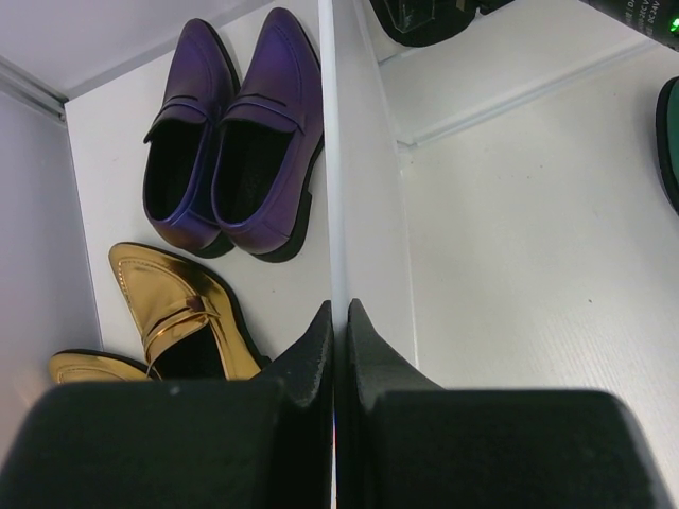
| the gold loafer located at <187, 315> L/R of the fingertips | Left. |
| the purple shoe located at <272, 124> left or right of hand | Left. |
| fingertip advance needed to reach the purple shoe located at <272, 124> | 11.2 in. |
